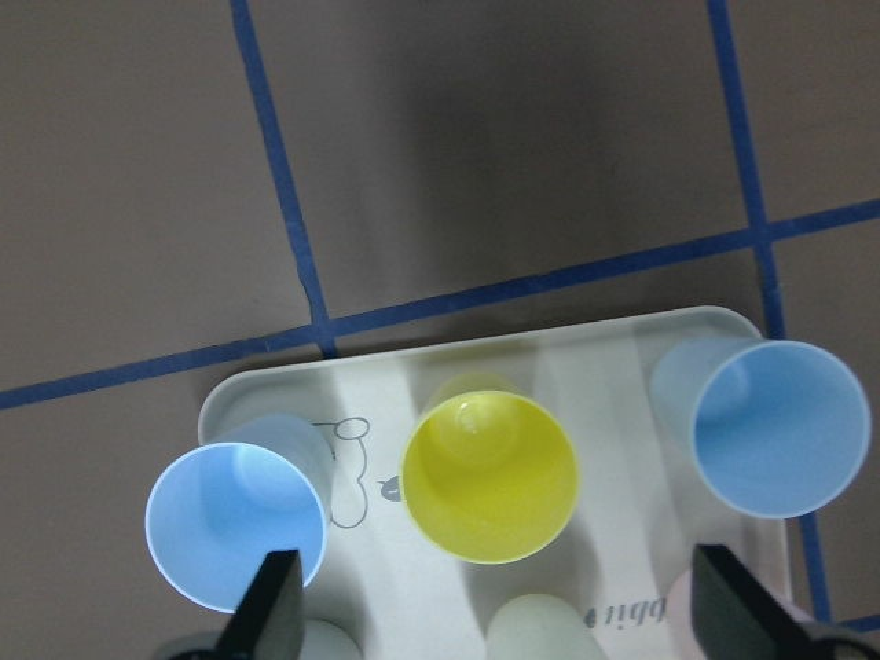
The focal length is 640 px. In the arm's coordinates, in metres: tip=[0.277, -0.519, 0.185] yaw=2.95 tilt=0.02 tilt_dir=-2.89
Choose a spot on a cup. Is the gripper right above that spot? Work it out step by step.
Cup: pixel (767, 415)
Going straight down, the gripper lands at: (464, 409)
Error right in the picture ≈ 0.147 m
Error up in the picture ≈ -0.002 m
Picture right, in the arm's axes = (cos(yaw), sin(yaw)) = (cos(2.95), sin(2.95)) = (-0.982, 0.190)
Picture up, in the arm's axes = (-sin(yaw), cos(yaw)) = (-0.190, -0.982)
Move = error right * picture right + error up * picture up = 0.147 * (-0.982, 0.190) + (-0.002) * (-0.190, -0.982) = (-0.144, 0.030) m
Goal = tip + move = (0.277, -0.519) + (-0.144, 0.030) = (0.133, -0.489) m
Length of the move = sqrt((-0.144)^2 + 0.030^2) = 0.147 m
Lined up (within 0.02 m)? 0.147 >= 0.02, so no
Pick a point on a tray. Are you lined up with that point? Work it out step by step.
Tray: pixel (410, 601)
Going straight down, the gripper lands at: (464, 409)
Error right in the picture ≈ -0.032 m
Error up in the picture ≈ -0.114 m
Picture right, in the arm's axes = (cos(yaw), sin(yaw)) = (cos(2.95), sin(2.95)) = (-0.982, 0.190)
Picture up, in the arm's axes = (-sin(yaw), cos(yaw)) = (-0.190, -0.982)
Move = error right * picture right + error up * picture up = -0.032 * (-0.982, 0.190) + (-0.114) * (-0.190, -0.982) = (0.053, 0.106) m
Goal = tip + move = (0.277, -0.519) + (0.053, 0.106) = (0.330, -0.413) m
Length of the move = sqrt(0.053^2 + 0.106^2) = 0.119 m
Lined up (within 0.02 m)? 0.119 >= 0.02, so no
